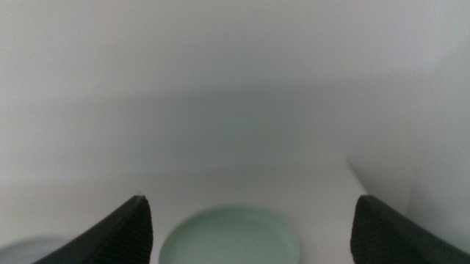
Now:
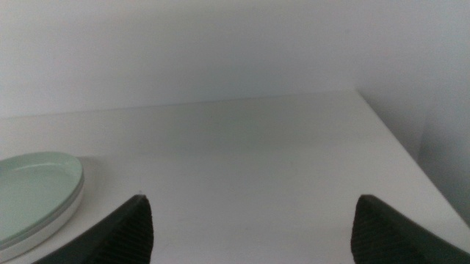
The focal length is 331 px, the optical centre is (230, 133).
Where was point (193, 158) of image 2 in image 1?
[192, 245]
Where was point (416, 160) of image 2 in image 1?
hidden
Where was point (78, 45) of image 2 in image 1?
[84, 126]
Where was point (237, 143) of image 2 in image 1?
[235, 228]
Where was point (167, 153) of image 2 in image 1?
[166, 239]
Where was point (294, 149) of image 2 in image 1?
[289, 238]
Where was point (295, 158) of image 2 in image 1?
[291, 249]
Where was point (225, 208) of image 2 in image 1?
out of view
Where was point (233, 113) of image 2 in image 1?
[230, 191]
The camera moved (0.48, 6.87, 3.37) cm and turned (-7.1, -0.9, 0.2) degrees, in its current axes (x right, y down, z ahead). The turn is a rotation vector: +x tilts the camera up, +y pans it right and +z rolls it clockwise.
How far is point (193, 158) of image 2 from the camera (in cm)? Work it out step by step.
In image 1: (192, 245)
Lens distortion: small
With the camera's turn undone = (192, 245) rotated by (7.1, 0.9, -0.2) degrees = (199, 201)
Shift in y = 201 − 158 = 43 px
Pixels from centre = 201 − 133 = 68 px
Depth = (focal length × move down − pixels from centre × move ahead) ÷ shift = (331 × 6.87 − 68 × 3.37) ÷ 43 = (2273.97 − 229.16) ÷ 43 = 2044.81 ÷ 43 = 47.6 cm
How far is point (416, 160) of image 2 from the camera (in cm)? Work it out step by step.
In image 1: hidden, so can't triangulate
Estimated depth ≈ 71.1 cm
